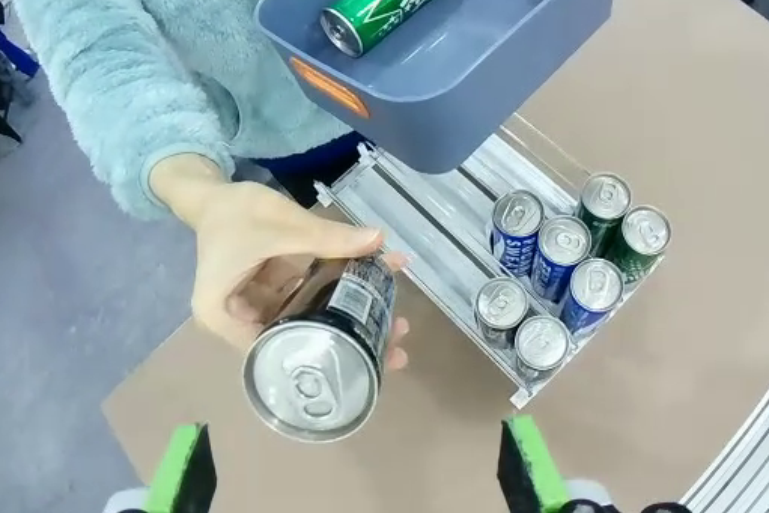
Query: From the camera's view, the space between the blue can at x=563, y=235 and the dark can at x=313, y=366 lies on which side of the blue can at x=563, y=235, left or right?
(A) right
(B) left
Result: B
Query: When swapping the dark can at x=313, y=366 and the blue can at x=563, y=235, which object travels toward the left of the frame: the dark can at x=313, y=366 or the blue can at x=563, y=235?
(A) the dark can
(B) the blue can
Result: B
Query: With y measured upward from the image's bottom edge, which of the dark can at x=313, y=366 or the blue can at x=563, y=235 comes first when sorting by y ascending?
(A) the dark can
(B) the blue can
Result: A
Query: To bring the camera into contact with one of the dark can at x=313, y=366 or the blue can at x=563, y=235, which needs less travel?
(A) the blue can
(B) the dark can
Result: B
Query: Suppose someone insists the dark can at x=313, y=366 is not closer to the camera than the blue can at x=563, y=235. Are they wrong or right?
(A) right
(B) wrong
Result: B
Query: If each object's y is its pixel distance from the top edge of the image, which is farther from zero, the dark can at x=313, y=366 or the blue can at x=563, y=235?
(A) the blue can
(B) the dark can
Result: B
